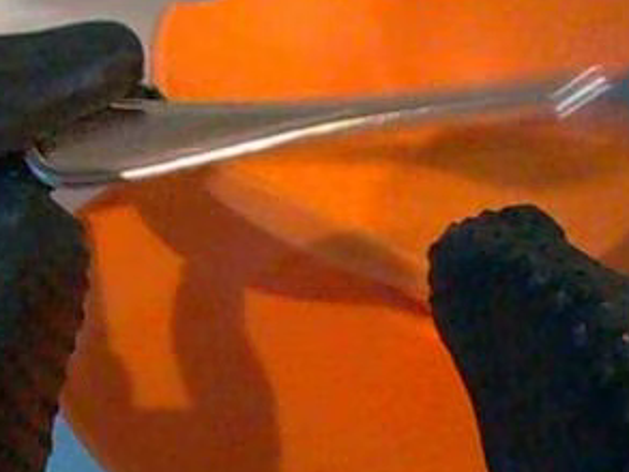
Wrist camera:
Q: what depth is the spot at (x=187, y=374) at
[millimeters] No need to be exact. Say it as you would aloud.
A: Two hundred three millimetres.
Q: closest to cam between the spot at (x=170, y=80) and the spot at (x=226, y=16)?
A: The spot at (x=170, y=80).
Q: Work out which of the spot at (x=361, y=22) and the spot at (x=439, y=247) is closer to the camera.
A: The spot at (x=439, y=247).
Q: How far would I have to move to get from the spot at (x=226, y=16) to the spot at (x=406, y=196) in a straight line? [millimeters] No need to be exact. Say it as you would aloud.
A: Seventy-eight millimetres.
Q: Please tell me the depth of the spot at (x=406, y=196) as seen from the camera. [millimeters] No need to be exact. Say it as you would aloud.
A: Two hundred sixty-seven millimetres.
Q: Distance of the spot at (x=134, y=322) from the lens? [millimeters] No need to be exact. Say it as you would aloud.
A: Two hundred sixteen millimetres.
